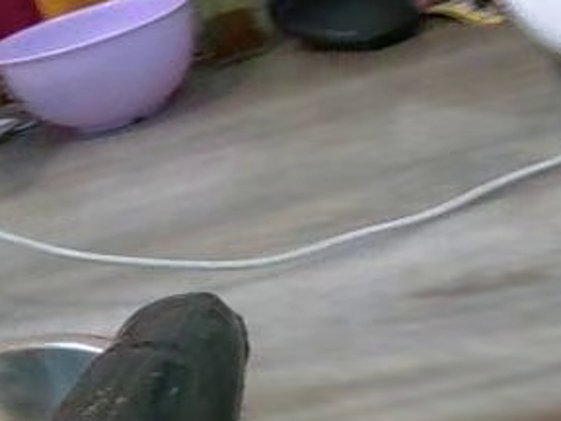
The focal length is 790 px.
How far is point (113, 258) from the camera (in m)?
0.354
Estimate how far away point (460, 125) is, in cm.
40.0
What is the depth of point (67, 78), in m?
0.490
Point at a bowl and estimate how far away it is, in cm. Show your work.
Location: (100, 67)
Endpoints: (13, 97), (191, 37)
Size in pixels = √((191 − 13)² + (97 − 37)²) = 188 px
Actual size ≈ 11.9 cm
Depth = focal length × actual size / size in pixels = 790 × 11.9 / 188 = 50.0 cm
